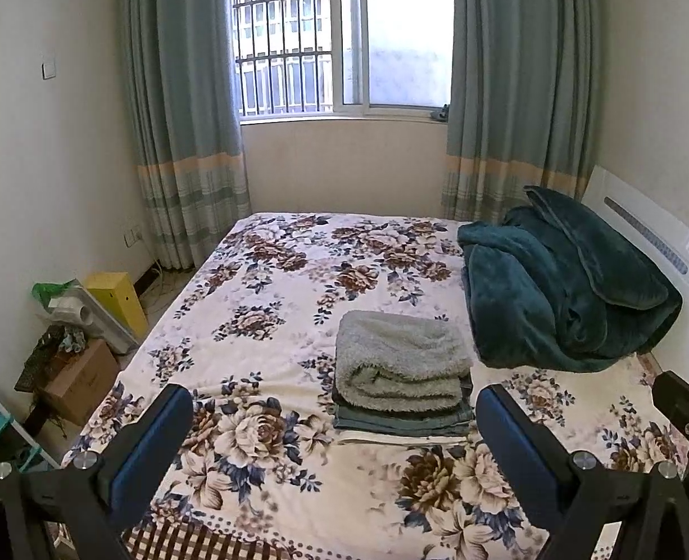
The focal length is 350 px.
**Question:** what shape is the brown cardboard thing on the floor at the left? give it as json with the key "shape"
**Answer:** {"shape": "box-shaped"}

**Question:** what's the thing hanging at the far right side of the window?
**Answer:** it's a long grey-green curtain with an orange stripe.

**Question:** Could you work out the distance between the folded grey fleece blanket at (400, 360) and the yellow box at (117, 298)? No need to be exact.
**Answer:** around 155 cm

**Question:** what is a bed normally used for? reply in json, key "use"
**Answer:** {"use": "sleeping or resting"}

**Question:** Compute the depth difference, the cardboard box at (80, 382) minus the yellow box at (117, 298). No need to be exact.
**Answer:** around -36 cm

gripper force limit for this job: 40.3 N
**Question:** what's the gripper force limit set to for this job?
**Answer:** 40.3 N

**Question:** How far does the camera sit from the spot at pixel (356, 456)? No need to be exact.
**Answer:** around 67 cm

